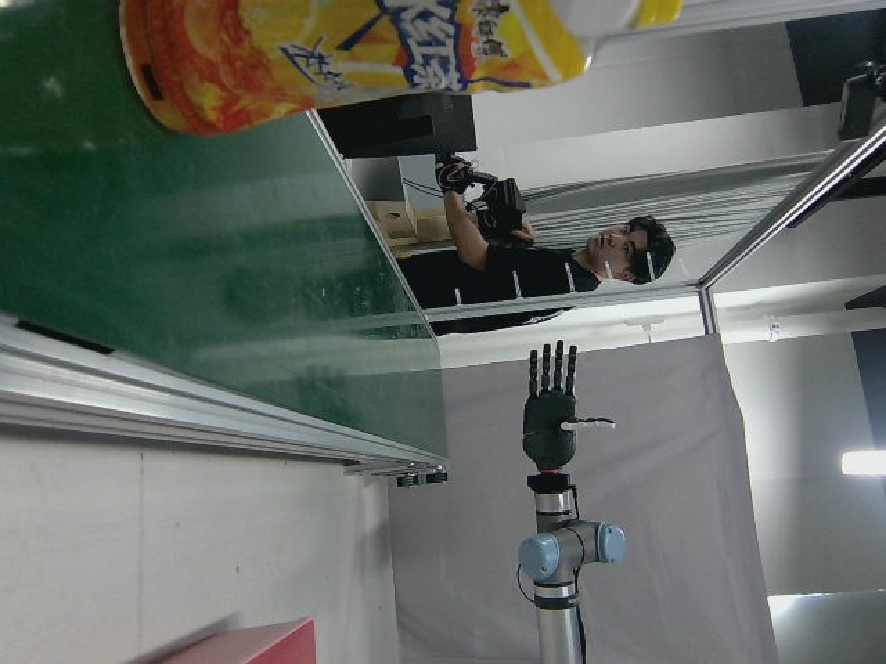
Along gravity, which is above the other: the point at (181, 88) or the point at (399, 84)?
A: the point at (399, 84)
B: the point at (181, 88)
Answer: A
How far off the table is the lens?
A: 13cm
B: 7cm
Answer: A
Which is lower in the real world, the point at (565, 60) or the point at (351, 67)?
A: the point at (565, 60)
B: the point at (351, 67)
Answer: B
